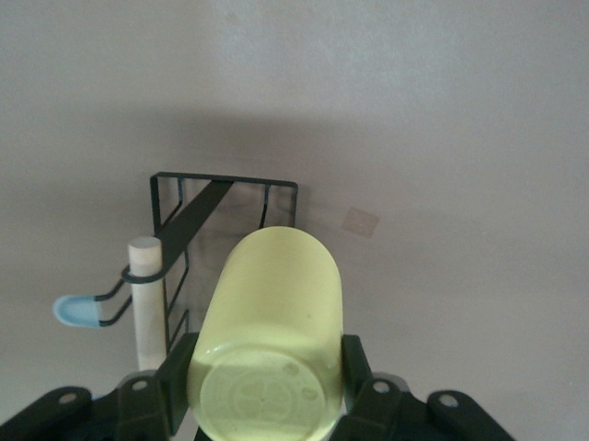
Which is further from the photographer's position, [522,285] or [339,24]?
[522,285]

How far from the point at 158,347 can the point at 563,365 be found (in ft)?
1.372

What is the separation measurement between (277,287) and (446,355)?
313 mm

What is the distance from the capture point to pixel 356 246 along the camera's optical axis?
1.118ft

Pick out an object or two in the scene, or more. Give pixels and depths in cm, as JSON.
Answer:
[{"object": "yellow cup", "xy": [272, 340], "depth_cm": 12.0}, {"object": "rack", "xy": [195, 216], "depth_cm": 22.5}]

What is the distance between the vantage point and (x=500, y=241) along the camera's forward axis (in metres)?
0.332

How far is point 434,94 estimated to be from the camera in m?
0.289

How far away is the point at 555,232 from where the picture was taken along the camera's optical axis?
0.327 m

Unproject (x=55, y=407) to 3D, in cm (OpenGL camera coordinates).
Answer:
(-6.9, -5.3, -10.1)

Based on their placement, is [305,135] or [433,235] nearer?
[305,135]

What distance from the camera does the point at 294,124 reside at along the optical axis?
30.3 centimetres

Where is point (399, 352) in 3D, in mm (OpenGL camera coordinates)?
(111, -141, -382)

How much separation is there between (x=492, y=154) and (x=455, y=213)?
5.9 centimetres

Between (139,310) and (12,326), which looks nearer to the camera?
(139,310)

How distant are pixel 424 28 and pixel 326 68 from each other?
81 mm

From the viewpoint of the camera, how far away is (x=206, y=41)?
0.928ft

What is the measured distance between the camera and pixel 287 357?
11.9 cm

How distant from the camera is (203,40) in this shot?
11.14 inches
